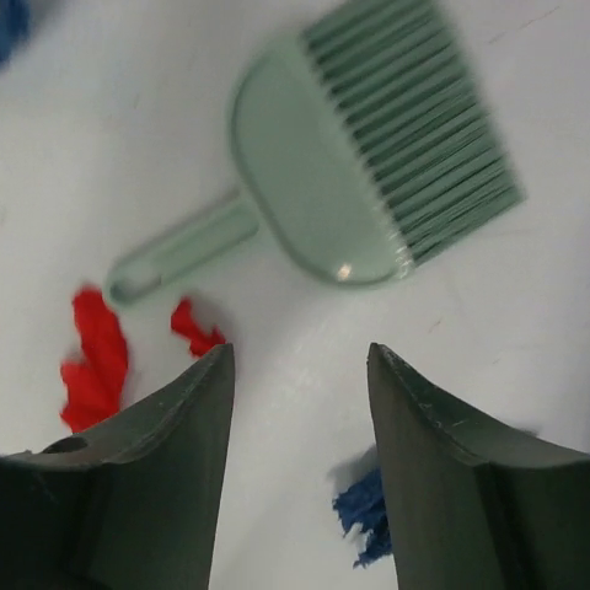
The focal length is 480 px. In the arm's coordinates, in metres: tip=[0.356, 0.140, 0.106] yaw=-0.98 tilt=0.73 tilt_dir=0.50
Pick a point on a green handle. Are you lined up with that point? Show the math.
Green handle: at (173, 255)
Going straight down, the gripper lands at: (289, 305)
Gap right in the picture ≈ -0.053 m
Gap up in the picture ≈ 0.025 m
Picture right, in the arm's axes = (cos(yaw), sin(yaw)) = (cos(-0.98), sin(-0.98)) = (0.557, -0.830)
Picture up, in the arm's axes = (-sin(yaw), cos(yaw)) = (0.830, 0.557)
Move = gap right · picture right + gap up · picture up = -0.053 · (0.557, -0.830) + 0.025 · (0.830, 0.557) = (-0.009, 0.058) m
New position = tip + move = (0.356, 0.140) + (-0.009, 0.058) = (0.347, 0.198) m
Length of the move = √((-0.009)² + 0.058²) = 0.059 m
Lined up (within 0.02 m)? 0.059 ≥ 0.02, so no
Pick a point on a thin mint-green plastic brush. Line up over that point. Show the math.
Thin mint-green plastic brush: at (370, 162)
Going straight down, the gripper lands at: (289, 305)
Gap right in the picture ≈ 0.038 m
Gap up in the picture ≈ 0.066 m
Picture right, in the arm's axes = (cos(yaw), sin(yaw)) = (cos(-0.98), sin(-0.98)) = (0.557, -0.830)
Picture up, in the arm's axes = (-sin(yaw), cos(yaw)) = (0.830, 0.557)
Move = gap right · picture right + gap up · picture up = 0.038 · (0.557, -0.830) + 0.066 · (0.830, 0.557) = (0.076, 0.005) m
New position = tip + move = (0.356, 0.140) + (0.076, 0.005) = (0.432, 0.145) m
Length of the move = √(0.076² + 0.005²) = 0.076 m
Already lined up (within 0.02 m)? 0.076 ≥ 0.02, so no
